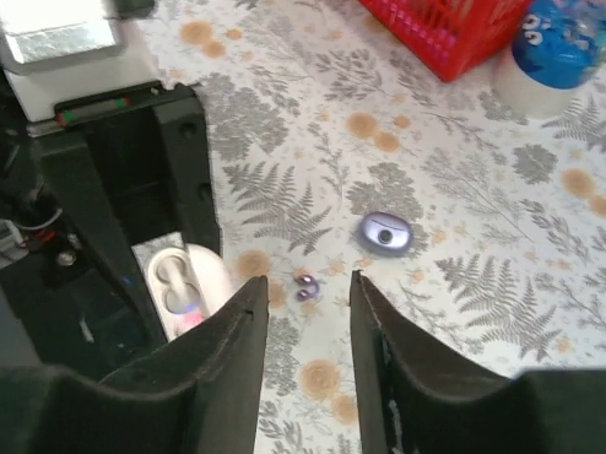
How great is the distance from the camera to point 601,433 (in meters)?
0.031

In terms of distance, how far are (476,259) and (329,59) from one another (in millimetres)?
340

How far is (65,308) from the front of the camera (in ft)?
1.790

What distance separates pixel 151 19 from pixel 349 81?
1.003ft

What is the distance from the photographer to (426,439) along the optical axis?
0.164 feet

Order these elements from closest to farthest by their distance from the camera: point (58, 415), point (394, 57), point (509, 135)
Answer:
1. point (58, 415)
2. point (509, 135)
3. point (394, 57)

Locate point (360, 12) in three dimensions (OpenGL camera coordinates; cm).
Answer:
(8.5, 31.8, -71.1)

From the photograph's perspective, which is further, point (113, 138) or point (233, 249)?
point (233, 249)

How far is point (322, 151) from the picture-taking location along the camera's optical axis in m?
0.622

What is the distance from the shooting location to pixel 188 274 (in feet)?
0.765

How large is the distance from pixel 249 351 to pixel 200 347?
0.013 metres

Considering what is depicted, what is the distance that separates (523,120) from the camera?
643 mm

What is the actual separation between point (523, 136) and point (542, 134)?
0.028 meters

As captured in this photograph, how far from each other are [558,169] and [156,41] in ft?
1.900

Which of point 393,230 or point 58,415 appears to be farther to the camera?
point 393,230

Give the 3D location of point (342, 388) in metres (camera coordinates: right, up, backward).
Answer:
(0.043, -0.173, -0.516)

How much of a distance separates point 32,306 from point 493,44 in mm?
658

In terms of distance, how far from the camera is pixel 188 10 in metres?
0.708

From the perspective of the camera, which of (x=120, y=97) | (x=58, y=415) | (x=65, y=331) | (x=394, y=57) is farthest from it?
(x=394, y=57)

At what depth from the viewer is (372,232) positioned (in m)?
0.553

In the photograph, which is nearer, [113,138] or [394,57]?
[113,138]

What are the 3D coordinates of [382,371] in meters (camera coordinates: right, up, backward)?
(0.013, -0.023, -0.077)

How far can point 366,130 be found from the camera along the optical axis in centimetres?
63.5
